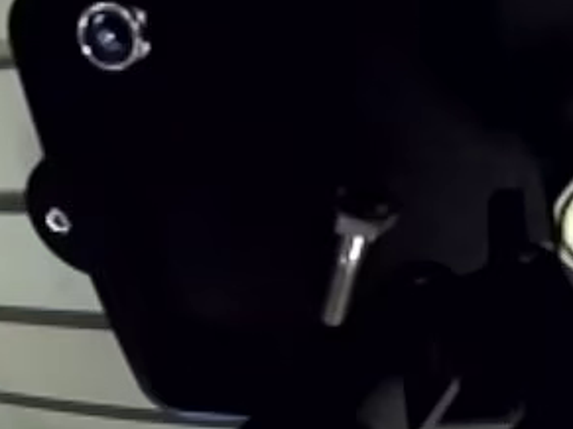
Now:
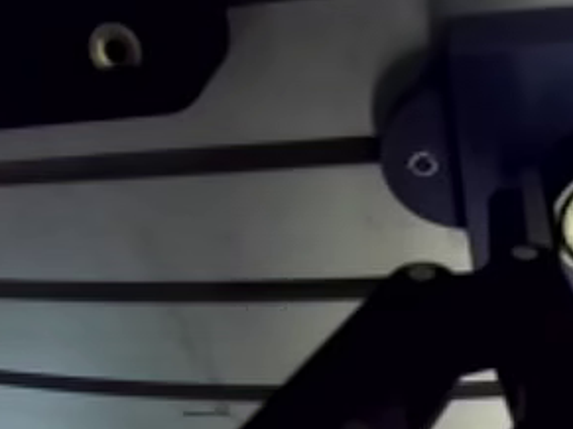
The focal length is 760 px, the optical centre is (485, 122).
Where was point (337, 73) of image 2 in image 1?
out of view
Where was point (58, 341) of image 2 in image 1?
out of view
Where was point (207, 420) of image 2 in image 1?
out of view
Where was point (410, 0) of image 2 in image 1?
out of view
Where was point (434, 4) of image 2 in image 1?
out of view
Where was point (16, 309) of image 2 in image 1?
out of view
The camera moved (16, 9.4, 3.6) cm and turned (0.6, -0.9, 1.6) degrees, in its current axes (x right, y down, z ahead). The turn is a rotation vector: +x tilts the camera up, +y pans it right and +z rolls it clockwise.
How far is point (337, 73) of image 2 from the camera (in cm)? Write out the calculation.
In image 1: out of view, so can't triangulate
Estimated depth ≈ 20.0 cm
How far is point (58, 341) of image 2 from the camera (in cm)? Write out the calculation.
In image 1: out of view, so can't triangulate
Estimated depth ≈ 24.9 cm
